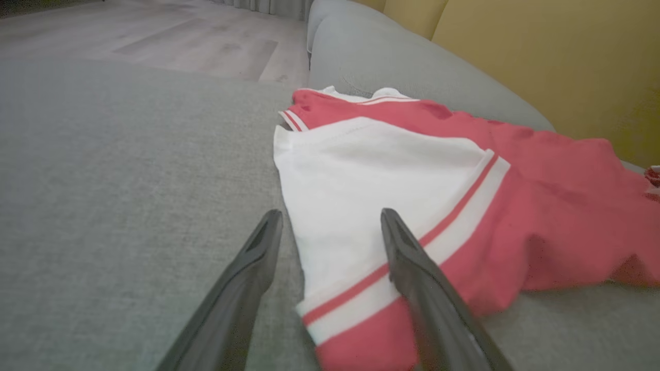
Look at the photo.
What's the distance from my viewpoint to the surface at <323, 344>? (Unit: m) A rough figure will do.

about 0.08 m

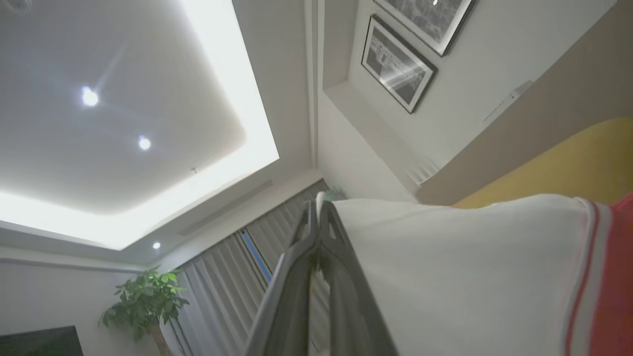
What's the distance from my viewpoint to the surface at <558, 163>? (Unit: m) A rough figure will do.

about 0.64 m

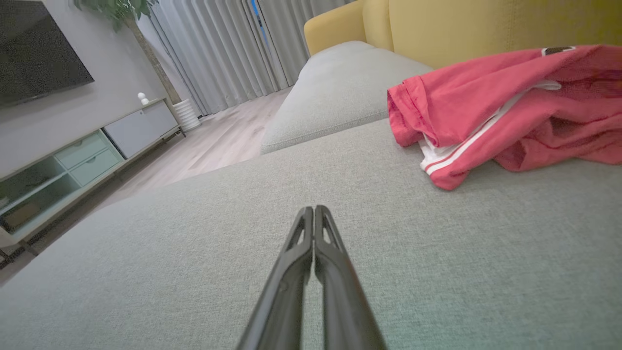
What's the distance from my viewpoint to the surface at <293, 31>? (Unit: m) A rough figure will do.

about 3.08 m

